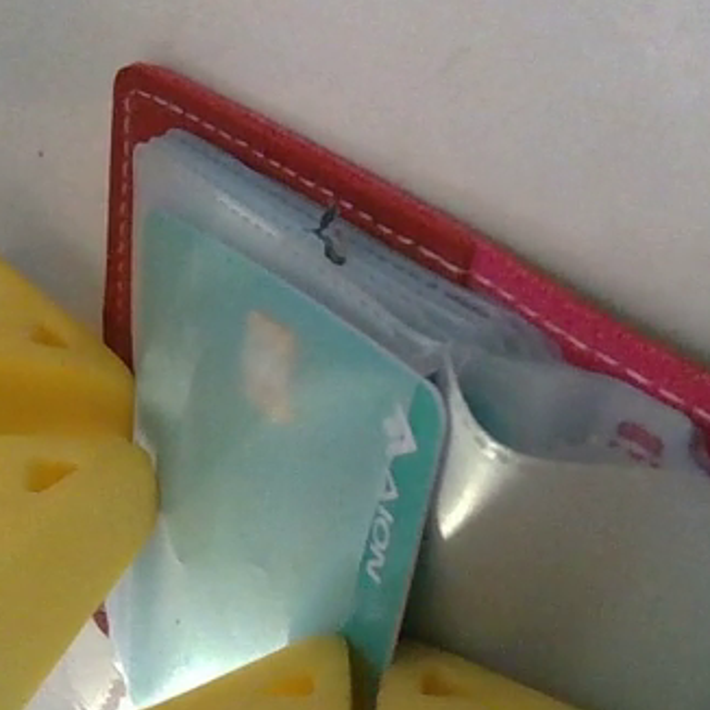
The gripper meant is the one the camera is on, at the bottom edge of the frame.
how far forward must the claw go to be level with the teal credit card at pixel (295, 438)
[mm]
10

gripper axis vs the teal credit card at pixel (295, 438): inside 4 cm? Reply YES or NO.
YES

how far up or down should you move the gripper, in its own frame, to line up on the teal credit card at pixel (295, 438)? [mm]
25 up

